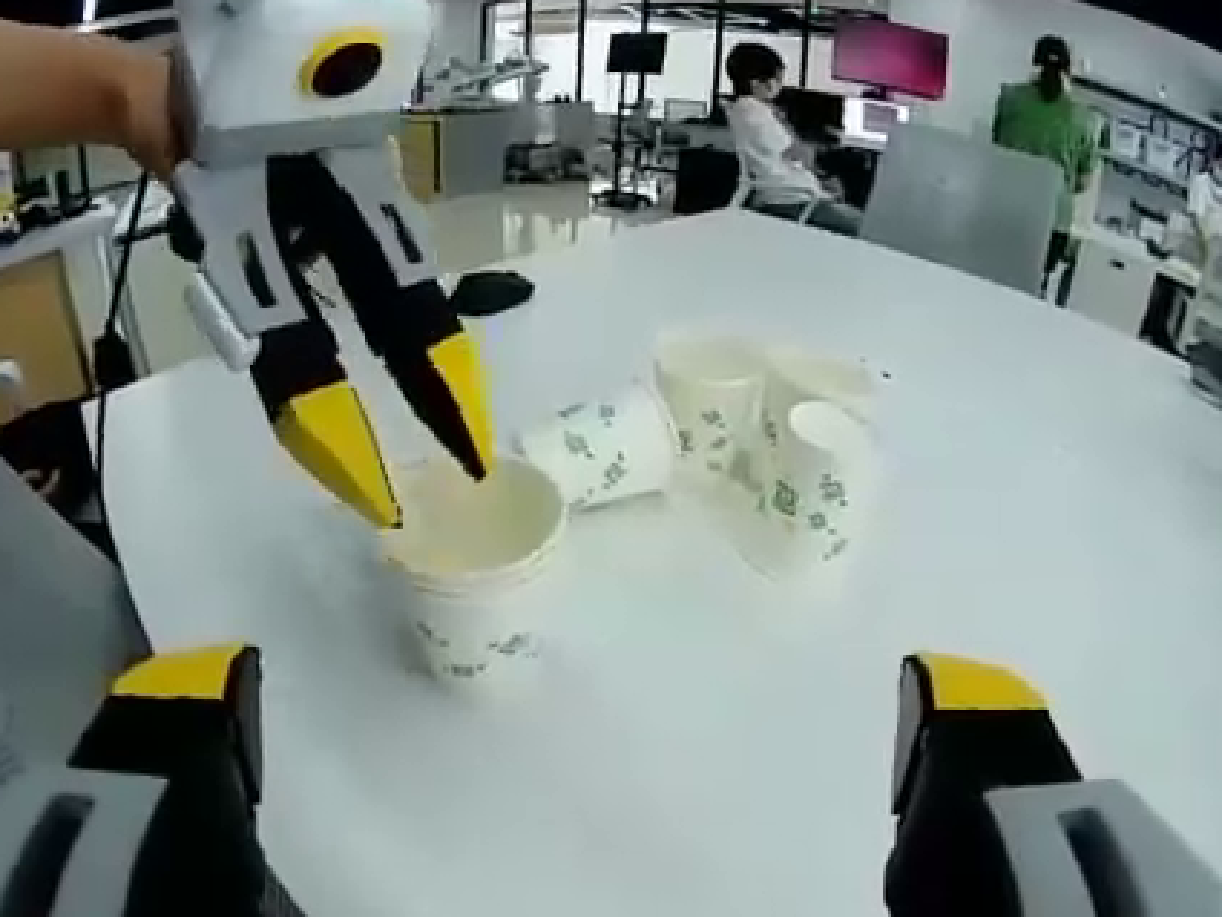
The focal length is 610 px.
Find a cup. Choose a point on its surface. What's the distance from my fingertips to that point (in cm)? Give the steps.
Where the fingertips would meet: pixel (624, 620), depth ≈ 12.8 cm
Cup: pixel (608, 449), depth ≈ 33.9 cm
Forward = object depth - fingertip depth = 33.9 - 12.8 = 21.1 cm
Right of the fingertips ≈ 0.8 cm
Down from the fingertips ≈ -1.2 cm
Total distance = √(forward² + right² + down²) = √(21.1² + 0.8² + (-1.2)²) = 21.1 cm
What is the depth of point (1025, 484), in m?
0.38
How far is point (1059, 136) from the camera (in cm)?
157.0
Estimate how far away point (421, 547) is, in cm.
21.7
